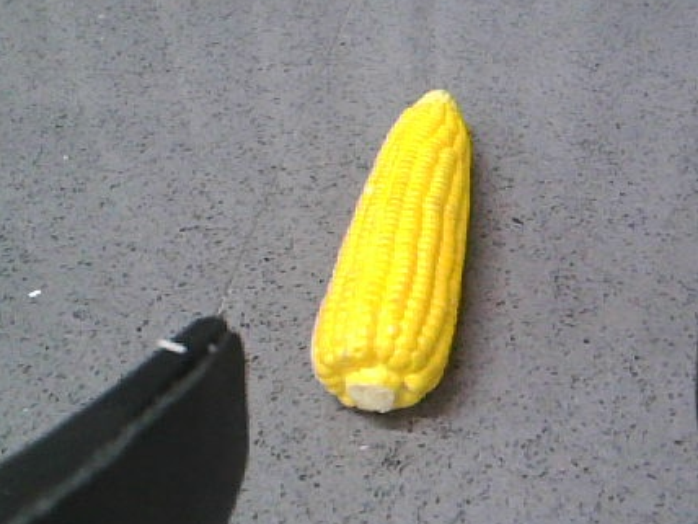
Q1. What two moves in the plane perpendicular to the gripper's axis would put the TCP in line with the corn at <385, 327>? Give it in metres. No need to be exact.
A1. Shift 0.03 m to the left and 0.08 m down.

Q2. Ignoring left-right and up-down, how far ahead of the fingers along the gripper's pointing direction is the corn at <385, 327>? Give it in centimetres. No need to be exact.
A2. I'd say 14 cm.

